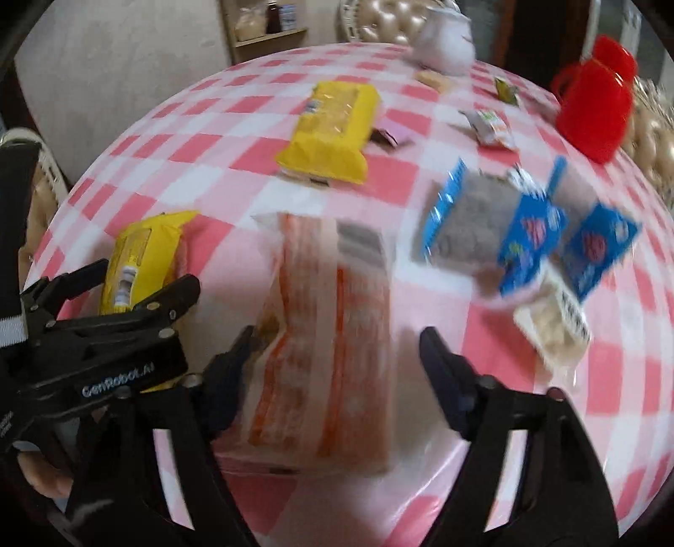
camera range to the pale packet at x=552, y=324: 0.114 metres
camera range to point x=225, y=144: 0.243 metres
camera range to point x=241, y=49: 0.644 metres
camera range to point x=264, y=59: 0.466 metres
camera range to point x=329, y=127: 0.168 metres
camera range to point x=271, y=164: 0.215 metres
